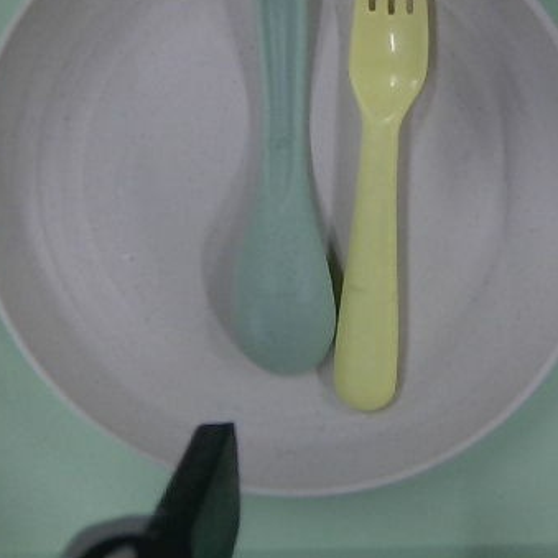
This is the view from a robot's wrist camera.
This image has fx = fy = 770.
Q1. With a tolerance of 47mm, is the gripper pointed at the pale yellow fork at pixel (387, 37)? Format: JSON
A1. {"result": false}

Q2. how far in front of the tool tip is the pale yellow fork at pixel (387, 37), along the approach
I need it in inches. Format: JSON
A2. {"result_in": 4}

